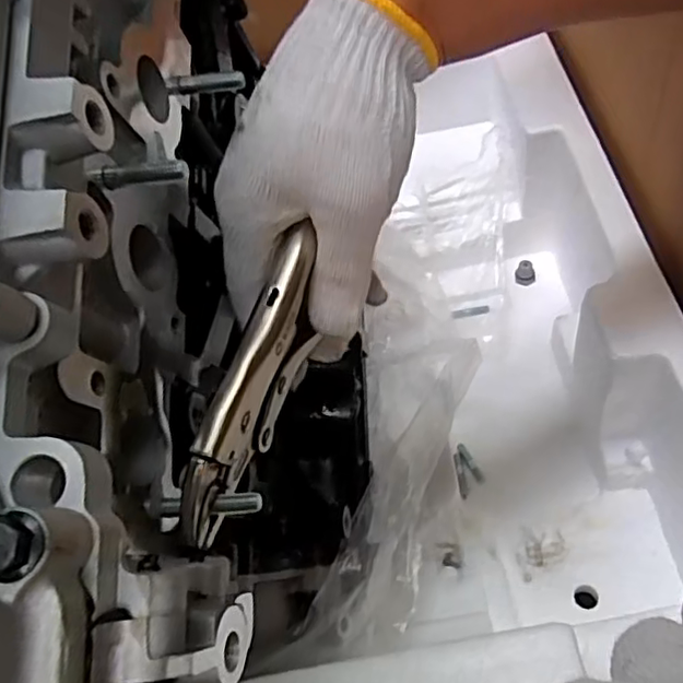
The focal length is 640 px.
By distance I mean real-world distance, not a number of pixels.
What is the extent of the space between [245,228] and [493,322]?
46.7cm

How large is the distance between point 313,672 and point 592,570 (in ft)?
0.888

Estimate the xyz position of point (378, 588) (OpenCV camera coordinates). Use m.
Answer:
(0.030, 0.173, 0.437)

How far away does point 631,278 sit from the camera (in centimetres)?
49.5

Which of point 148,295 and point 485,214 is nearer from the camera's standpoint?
point 148,295

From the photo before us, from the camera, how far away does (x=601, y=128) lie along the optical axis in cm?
59.1

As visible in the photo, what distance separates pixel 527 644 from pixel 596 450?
0.882 ft

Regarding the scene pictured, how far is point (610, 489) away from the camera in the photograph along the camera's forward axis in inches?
21.43

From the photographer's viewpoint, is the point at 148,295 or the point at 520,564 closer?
the point at 148,295

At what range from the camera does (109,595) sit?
15.0 cm

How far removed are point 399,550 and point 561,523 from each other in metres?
0.174

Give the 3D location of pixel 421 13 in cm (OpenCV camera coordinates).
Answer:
(3.7, -13.4, 27.8)

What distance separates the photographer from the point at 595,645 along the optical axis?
444mm

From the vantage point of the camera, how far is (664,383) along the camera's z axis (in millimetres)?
459

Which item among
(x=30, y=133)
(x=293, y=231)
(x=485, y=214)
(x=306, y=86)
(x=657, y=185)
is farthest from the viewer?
(x=485, y=214)

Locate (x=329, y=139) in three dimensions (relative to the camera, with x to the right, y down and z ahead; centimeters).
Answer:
(-0.1, -7.9, 27.0)

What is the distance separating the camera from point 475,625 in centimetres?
46.3

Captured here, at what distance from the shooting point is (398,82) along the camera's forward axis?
0.916 ft

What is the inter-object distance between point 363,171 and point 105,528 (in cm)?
17.8

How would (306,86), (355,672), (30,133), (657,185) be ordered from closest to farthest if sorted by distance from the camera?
(30,133) < (306,86) < (355,672) < (657,185)

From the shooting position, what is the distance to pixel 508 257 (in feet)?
2.448

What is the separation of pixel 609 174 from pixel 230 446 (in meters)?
0.462

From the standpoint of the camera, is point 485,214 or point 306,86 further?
point 485,214
